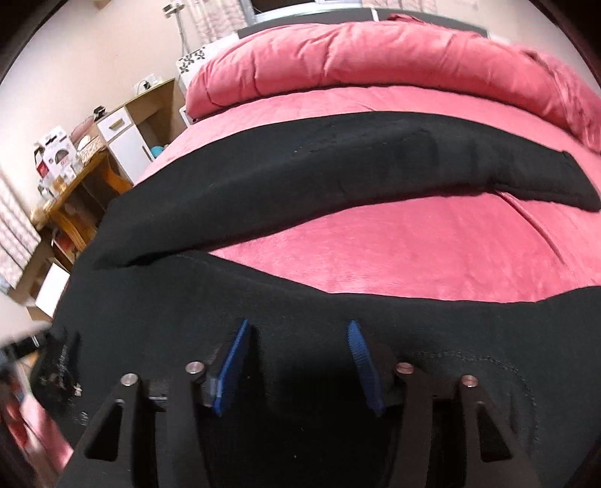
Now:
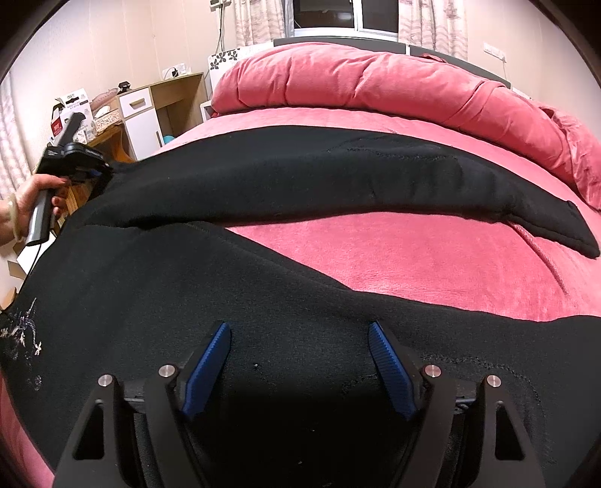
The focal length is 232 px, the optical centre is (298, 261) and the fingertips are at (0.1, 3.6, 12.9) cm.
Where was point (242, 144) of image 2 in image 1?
[216, 159]
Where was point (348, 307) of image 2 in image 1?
[325, 311]
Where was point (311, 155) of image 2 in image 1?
[276, 166]
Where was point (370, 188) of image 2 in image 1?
[340, 187]
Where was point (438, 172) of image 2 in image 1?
[408, 154]
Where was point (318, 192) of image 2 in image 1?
[289, 202]
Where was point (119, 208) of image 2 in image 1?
[118, 251]
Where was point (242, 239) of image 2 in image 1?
[225, 262]
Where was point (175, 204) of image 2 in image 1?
[165, 238]
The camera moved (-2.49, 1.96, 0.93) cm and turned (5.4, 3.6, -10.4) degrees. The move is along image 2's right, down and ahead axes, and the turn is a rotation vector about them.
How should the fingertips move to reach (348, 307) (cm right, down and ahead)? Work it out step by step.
In image 1: (325, 311)
Lens distortion: small
Without the rotation = (325, 311) rotated by (-5.4, -3.6, 10.4) degrees = (299, 337)
Shift in x = 299 - 348 = -49 px
Pixels from centre = 299 - 298 = 1 px
Depth = (focal length * move right - pixels from centre * move ahead) / shift = (232 * (-2.49) - 1 * 0.93) / (-49) = (-577.68 - 0.93) / (-49) = -578.61 / (-49) = 11.8 cm
Right of the camera = (x - centre x) * depth / focal length = (348 - 298) * 11.8 / 232 = 2.5 cm
Down from the camera = (y - centre y) * depth / focal length = (307 - 261) * 11.8 / 232 = 2.3 cm
Offset = (right, down, depth) - fingertips = (2.5, 2.3, 11.8) - (0.1, 3.6, 12.9) = (2.4, -1.3, -1.1) cm
Would the fingertips close on that exact spot? maybe
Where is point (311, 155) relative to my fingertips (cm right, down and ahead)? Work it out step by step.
In image 1: (276, 166)
Lens distortion: small
Without the rotation = (276, 166) rotated by (-5.4, -3.6, 10.4) degrees = (277, 187)
Shift in x = 277 - 311 = -34 px
Pixels from centre = 277 - 298 = -21 px
Depth = (focal length * move right - pixels from centre * move ahead) / shift = (232 * (-2.49) - (-21) * 0.93) / (-34) = (-577.68 - (-19.53)) / (-34) = -558.15 / (-34) = 16.4 cm
Right of the camera ~ 1.0 cm
Down from the camera ~ -8.1 cm
Offset = (right, down, depth) - fingertips = (1.0, -8.1, 16.4) - (0.1, 3.6, 12.9) = (0.9, -11.7, 3.5) cm
Would the fingertips close on that exact spot? no
